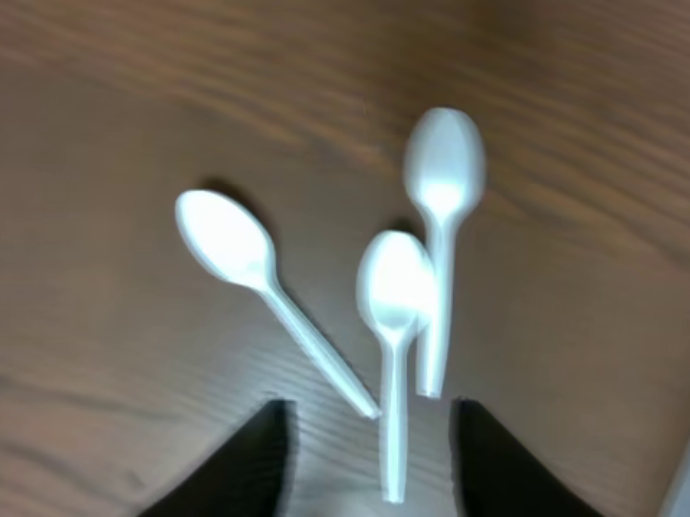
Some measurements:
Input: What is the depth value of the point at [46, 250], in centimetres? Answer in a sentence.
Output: The point at [46, 250] sits 29 centimetres from the camera.
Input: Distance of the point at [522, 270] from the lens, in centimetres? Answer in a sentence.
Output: Looking through the camera, the point at [522, 270] is about 27 centimetres away.
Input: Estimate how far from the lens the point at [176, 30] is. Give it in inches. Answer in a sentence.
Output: The point at [176, 30] lies at roughly 11 inches from the camera.
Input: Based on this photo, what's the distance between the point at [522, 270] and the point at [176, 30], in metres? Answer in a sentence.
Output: The 3D distance between the point at [522, 270] and the point at [176, 30] comes to 0.25 metres.
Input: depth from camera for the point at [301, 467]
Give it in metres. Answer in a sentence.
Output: Along the camera's viewing axis, the point at [301, 467] is 0.29 metres out.
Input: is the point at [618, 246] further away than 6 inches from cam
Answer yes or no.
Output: Yes.
